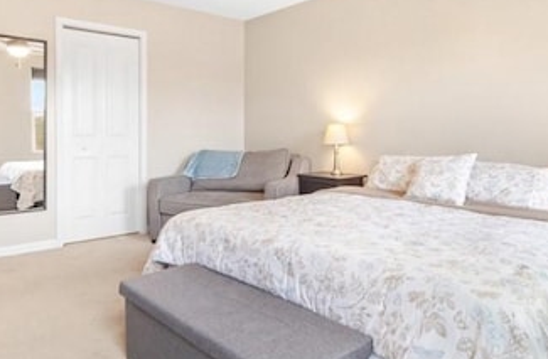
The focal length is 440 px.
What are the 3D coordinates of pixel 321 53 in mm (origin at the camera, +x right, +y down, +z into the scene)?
(520, -1405, 4711)

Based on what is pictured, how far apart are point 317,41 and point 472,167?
7.71 ft

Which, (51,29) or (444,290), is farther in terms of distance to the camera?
(51,29)

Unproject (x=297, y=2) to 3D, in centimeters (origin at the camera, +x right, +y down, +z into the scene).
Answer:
(27, -205, 488)

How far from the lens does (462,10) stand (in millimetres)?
3509

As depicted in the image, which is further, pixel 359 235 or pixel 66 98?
pixel 66 98

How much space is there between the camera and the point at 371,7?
13.7 feet

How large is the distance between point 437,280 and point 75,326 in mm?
2117

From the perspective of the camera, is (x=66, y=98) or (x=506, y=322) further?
(x=66, y=98)

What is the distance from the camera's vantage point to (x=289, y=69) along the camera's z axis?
5102mm

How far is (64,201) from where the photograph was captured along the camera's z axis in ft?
14.5

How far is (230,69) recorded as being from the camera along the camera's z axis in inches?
221

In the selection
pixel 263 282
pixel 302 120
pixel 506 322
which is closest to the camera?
pixel 506 322

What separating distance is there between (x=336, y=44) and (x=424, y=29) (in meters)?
1.02

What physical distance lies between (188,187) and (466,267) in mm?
3631

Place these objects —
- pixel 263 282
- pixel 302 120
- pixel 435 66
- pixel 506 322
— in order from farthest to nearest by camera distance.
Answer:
pixel 302 120 > pixel 435 66 > pixel 263 282 > pixel 506 322

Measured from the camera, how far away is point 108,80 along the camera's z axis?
462 cm

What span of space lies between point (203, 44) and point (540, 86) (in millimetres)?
3692

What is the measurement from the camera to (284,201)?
3.16 m

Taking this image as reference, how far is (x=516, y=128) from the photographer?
331 cm

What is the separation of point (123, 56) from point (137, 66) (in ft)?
0.59

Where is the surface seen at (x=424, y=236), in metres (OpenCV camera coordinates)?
(0.72, 0.26, 2.14)

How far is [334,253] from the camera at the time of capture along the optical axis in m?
1.88
